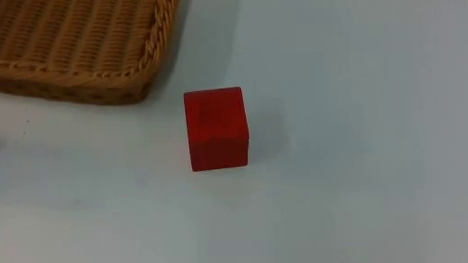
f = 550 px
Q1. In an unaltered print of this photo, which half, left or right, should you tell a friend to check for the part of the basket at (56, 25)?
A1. Left.

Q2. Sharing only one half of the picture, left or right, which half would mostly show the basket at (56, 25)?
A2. Left.

